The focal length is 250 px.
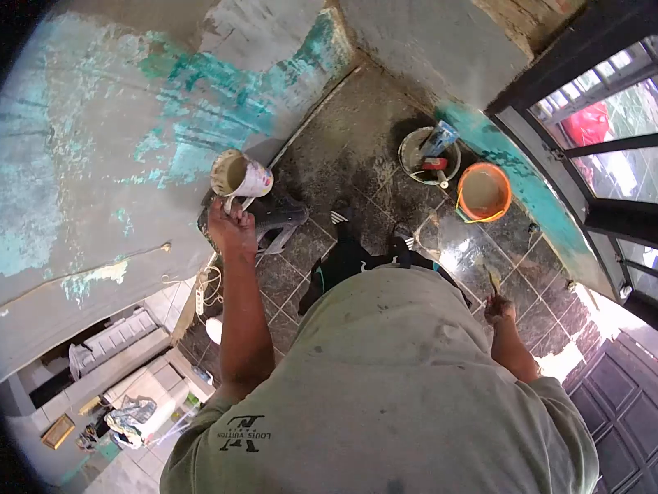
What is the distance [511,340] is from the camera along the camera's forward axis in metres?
0.439

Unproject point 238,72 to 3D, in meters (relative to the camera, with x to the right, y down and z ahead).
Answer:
(-0.343, -0.619, 0.710)

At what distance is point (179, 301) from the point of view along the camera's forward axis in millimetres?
1888

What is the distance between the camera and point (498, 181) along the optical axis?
3.232 ft

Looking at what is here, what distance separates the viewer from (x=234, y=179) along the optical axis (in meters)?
0.490

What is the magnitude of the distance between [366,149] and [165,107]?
1042mm

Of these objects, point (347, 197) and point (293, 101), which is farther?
point (347, 197)

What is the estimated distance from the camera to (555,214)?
84.9 centimetres

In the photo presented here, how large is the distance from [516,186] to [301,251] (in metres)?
1.294

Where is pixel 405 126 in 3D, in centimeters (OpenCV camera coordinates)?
(40.4, -65.8, 122.8)

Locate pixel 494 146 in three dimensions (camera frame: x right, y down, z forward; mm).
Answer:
(726, -457, 895)

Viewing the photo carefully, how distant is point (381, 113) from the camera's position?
4.077 feet

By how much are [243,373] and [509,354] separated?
51.3 centimetres

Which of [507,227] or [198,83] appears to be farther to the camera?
[507,227]

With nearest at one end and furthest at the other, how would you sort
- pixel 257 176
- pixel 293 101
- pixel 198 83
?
1. pixel 257 176
2. pixel 198 83
3. pixel 293 101

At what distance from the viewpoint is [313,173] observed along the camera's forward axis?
1.418m

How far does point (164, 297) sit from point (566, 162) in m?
2.870

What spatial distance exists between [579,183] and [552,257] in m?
0.756

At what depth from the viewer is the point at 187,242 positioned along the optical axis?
1.323 metres

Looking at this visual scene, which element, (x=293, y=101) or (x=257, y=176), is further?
(x=293, y=101)

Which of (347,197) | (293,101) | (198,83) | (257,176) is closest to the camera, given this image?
(257,176)

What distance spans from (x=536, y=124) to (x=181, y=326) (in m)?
2.810

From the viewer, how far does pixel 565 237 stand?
0.904m
